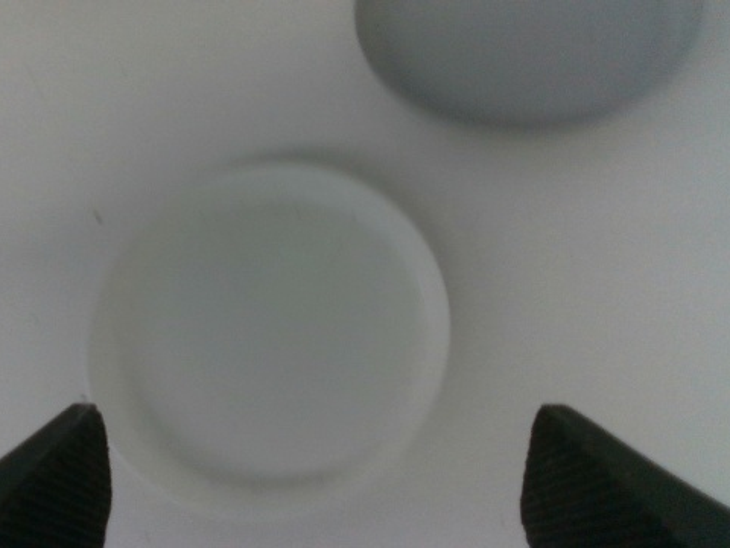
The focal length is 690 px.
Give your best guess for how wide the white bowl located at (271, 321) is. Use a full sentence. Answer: Measured across, the white bowl located at (271, 321) comes to 18.3 centimeters.
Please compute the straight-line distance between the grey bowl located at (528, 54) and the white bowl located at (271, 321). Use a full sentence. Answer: The white bowl located at (271, 321) lies at a distance from the grey bowl located at (528, 54) of about 20.6 centimeters.
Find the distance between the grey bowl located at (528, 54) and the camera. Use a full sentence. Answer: The grey bowl located at (528, 54) is at a depth of 38.3 centimeters.
